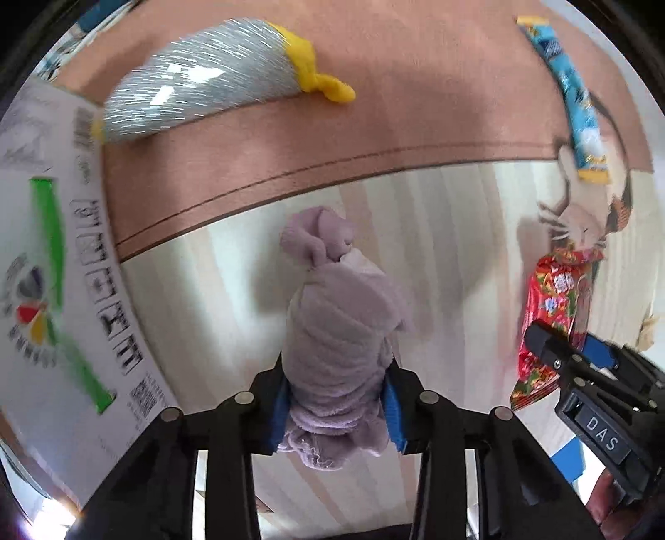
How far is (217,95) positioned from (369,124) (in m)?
0.07

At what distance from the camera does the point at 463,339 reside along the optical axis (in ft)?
0.43

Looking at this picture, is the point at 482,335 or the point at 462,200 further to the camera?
the point at 482,335

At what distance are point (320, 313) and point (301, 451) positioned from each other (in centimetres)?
6.9

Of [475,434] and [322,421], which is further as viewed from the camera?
[322,421]

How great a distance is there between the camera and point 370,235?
11.3cm

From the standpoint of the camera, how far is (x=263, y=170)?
0.10 metres

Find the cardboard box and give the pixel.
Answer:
(50, 266)

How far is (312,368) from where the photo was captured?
0.09m

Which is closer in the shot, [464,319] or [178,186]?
[178,186]

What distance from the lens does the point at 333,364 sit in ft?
0.28

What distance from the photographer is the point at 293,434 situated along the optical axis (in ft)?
0.32

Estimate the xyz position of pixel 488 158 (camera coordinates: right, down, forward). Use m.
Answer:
(0.082, -0.062, 0.105)

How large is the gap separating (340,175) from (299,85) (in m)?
0.05

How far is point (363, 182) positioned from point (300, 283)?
5.3cm

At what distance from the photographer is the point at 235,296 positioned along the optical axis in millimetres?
115

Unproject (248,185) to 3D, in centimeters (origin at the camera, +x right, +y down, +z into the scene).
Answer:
(-3.6, -4.1, 10.3)

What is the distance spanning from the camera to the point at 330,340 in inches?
3.37
